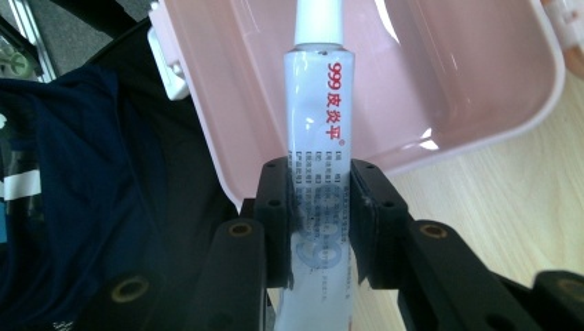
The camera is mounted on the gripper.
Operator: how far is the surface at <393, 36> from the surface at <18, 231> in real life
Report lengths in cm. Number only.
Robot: 43.2
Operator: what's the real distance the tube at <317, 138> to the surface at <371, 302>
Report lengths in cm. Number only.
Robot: 22.7
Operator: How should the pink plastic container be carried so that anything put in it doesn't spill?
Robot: Level and upright
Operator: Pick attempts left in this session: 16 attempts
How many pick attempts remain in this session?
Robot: 16 attempts
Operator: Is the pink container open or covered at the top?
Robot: The pink container is open at the top.
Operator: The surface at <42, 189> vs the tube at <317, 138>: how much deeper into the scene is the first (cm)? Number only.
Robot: 23.4
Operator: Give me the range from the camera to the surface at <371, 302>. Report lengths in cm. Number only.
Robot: 26.9
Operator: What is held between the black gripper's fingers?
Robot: A white tube with red lettering
